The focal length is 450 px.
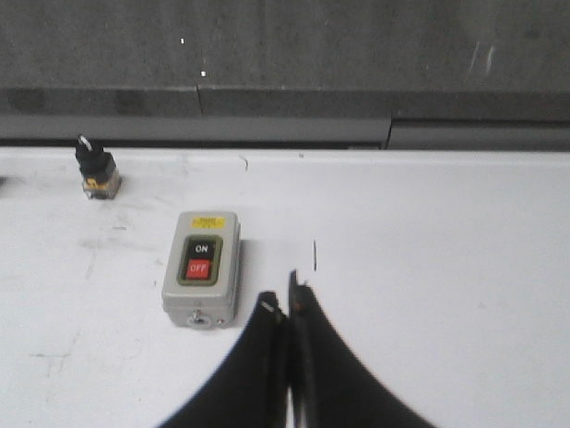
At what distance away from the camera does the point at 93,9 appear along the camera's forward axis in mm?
623

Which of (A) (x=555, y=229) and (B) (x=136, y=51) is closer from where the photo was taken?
(A) (x=555, y=229)

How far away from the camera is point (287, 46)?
55.4 centimetres

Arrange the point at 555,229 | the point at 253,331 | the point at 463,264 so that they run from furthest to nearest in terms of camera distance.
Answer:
1. the point at 555,229
2. the point at 463,264
3. the point at 253,331

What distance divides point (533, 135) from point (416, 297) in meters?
0.274

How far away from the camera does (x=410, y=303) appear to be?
0.420 m

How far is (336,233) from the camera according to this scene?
0.474 metres

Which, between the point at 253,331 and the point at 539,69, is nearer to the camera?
the point at 253,331

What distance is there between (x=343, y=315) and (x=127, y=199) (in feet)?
0.881

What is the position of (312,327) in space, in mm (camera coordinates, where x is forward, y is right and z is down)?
(92, 5, 23)

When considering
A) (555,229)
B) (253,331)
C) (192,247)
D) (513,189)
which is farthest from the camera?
(513,189)

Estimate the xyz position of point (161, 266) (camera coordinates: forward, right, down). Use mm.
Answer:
(446, -121, 51)

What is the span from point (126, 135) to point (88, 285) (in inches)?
8.31

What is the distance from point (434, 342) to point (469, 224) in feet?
0.485

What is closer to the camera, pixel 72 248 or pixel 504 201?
pixel 72 248

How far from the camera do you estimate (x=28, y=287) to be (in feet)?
1.404

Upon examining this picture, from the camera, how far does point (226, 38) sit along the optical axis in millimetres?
569

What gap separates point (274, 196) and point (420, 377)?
0.237 meters

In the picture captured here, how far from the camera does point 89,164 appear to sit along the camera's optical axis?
0.468 m

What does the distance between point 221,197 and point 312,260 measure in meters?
0.130

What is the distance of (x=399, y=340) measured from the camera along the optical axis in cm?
39.5

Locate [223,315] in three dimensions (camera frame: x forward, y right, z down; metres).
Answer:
(0.386, -0.052, 0.086)

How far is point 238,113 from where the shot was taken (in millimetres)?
516
